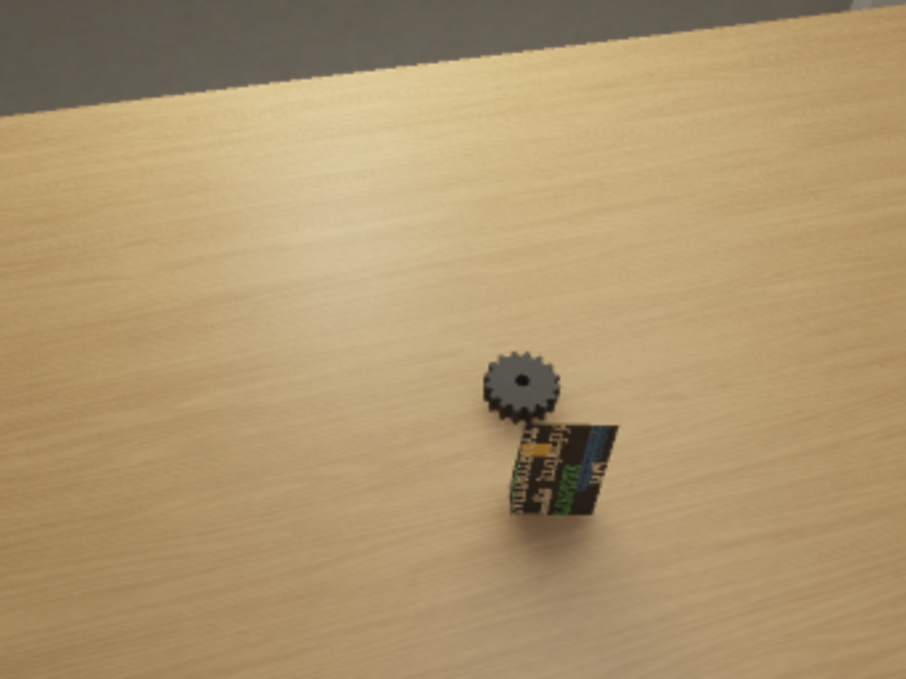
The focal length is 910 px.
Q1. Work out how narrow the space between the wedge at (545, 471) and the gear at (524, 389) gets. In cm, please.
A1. 4.9

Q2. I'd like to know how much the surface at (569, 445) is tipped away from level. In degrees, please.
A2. 90

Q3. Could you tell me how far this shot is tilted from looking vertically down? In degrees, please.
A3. 41

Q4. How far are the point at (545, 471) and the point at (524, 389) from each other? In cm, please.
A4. 9.5

